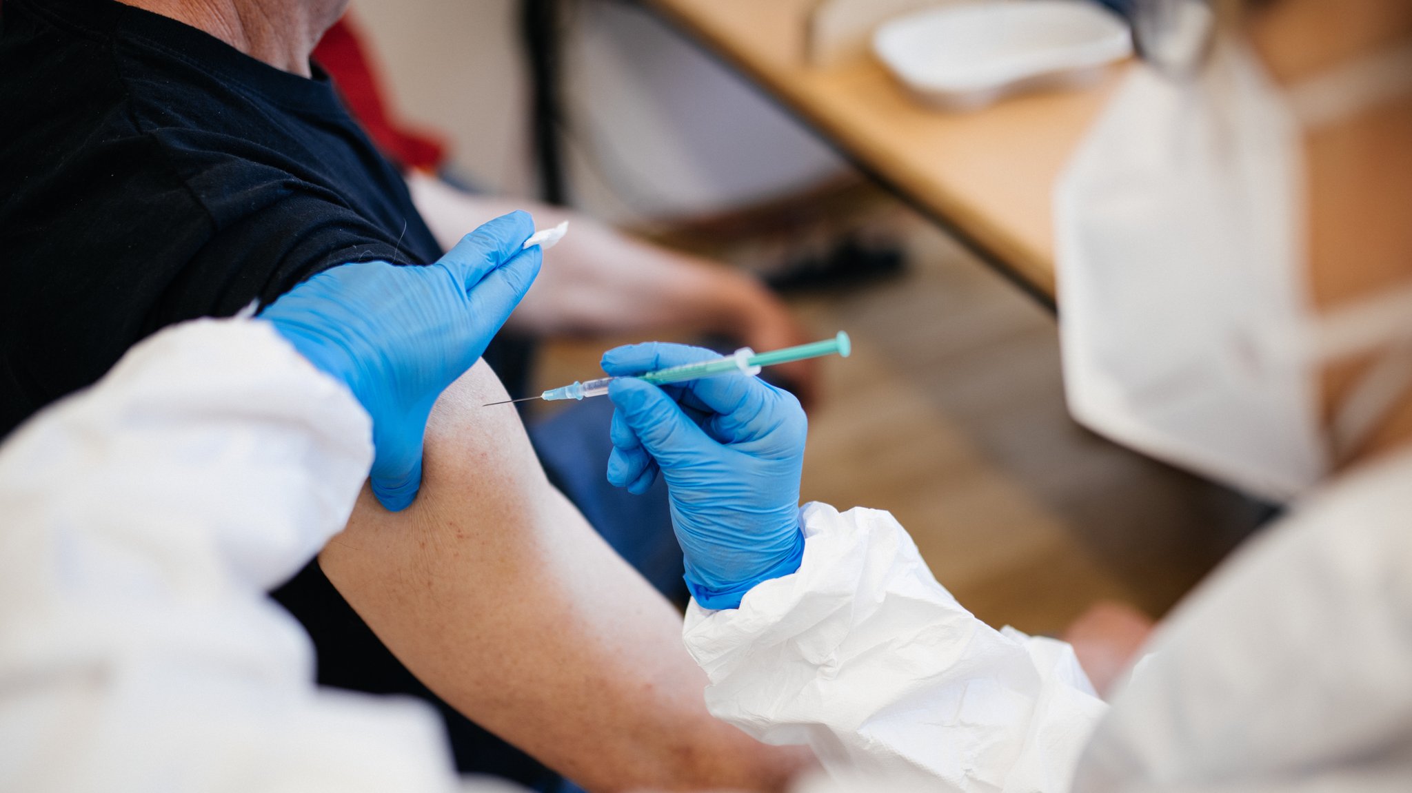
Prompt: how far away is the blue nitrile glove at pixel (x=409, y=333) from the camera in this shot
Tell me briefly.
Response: Approximately 530 mm.

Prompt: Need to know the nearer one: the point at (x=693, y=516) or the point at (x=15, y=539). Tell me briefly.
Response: It looks like the point at (x=15, y=539) is nearer.

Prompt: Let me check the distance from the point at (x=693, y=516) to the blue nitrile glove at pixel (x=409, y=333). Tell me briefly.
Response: Around 173 mm.

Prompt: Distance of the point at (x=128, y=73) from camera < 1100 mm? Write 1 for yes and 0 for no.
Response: 1

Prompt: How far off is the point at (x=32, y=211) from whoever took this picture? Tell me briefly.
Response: Roughly 574 mm.

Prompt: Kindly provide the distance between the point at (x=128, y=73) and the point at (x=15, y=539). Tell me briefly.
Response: It's about 296 mm.

